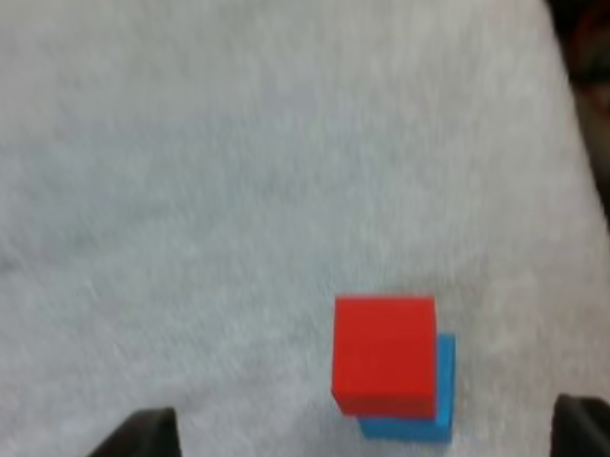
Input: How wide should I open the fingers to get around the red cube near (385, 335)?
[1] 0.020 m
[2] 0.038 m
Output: 2
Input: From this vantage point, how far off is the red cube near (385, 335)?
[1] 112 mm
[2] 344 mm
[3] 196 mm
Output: 2
